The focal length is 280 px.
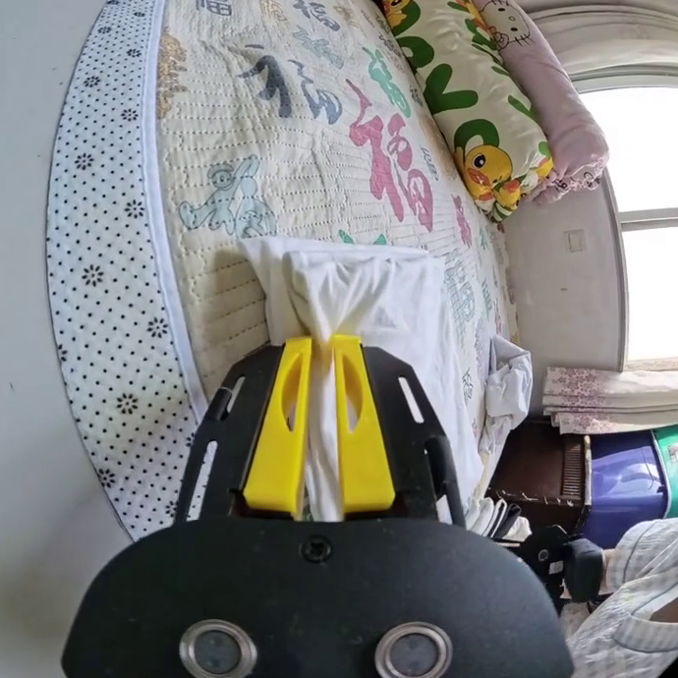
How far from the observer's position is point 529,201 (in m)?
1.092

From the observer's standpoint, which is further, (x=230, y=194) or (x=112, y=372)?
(x=230, y=194)

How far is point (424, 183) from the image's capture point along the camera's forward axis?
0.450 m

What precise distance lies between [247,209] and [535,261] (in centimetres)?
149.8

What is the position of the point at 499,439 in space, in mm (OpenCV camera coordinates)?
(440, 274, 654)

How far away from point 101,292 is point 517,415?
82.0 centimetres

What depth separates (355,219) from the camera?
0.271m

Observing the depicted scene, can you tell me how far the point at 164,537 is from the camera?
4.3 centimetres

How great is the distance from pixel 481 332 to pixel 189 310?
2.271ft

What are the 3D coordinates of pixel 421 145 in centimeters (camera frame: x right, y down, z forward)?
(17.6, -39.6, 47.3)

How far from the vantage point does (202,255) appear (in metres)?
0.152

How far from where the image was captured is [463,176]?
707 millimetres

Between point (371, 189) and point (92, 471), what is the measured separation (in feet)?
1.188

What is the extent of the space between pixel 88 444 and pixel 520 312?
5.358 ft

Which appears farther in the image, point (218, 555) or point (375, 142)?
point (375, 142)

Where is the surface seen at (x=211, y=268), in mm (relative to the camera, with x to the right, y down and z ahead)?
(-79, -44, 156)

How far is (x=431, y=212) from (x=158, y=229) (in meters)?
0.452

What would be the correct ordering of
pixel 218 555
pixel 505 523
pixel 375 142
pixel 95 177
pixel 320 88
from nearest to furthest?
pixel 218 555 < pixel 95 177 < pixel 320 88 < pixel 375 142 < pixel 505 523

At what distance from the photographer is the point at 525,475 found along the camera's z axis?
0.961 m

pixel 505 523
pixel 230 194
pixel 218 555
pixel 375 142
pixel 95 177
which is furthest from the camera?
pixel 505 523

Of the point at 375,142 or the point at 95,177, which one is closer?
the point at 95,177

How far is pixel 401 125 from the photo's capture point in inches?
16.18

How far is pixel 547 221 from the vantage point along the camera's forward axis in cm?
107.0
